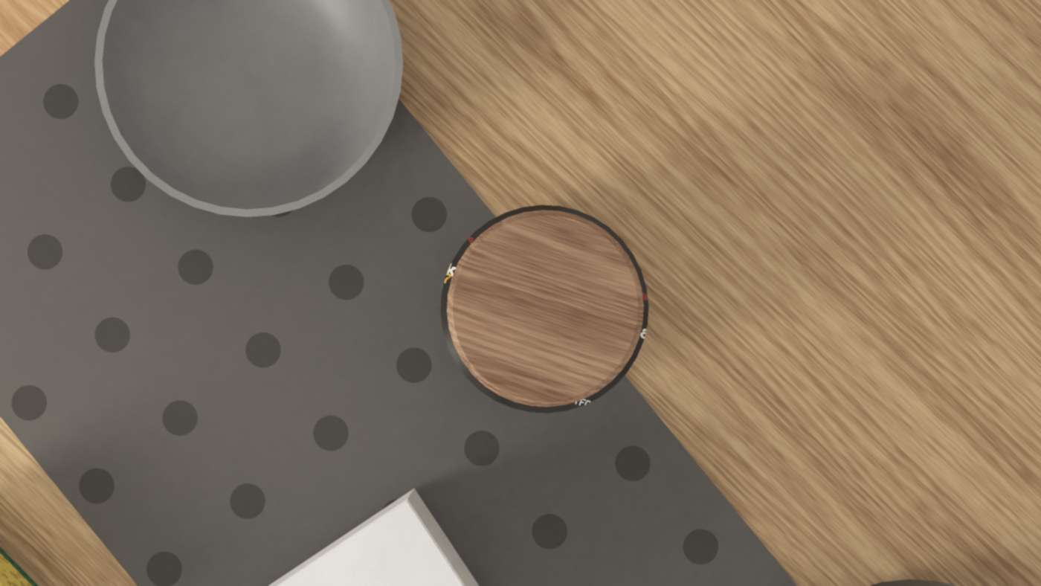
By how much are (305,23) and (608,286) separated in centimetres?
20.4

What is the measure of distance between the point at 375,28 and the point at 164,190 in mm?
105

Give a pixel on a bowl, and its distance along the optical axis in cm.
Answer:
[248, 95], 79.5 cm

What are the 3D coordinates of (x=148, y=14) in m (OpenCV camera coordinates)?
(-0.148, -0.111, 0.783)

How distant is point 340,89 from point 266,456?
15.2 cm

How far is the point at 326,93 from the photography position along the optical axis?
795mm

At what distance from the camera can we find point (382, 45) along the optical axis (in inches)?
30.62

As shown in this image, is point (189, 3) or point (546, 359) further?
point (189, 3)

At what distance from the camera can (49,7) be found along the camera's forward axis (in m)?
1.58

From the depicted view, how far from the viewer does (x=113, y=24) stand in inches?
30.28

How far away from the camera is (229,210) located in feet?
2.51

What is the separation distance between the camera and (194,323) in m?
0.80

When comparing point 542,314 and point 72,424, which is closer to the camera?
point 542,314

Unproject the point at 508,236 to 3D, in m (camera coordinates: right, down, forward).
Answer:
(-0.004, -0.019, 0.668)

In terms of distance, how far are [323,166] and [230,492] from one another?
0.451 ft

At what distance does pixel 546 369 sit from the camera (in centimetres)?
66.8

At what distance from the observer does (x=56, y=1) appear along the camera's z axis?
1577 mm
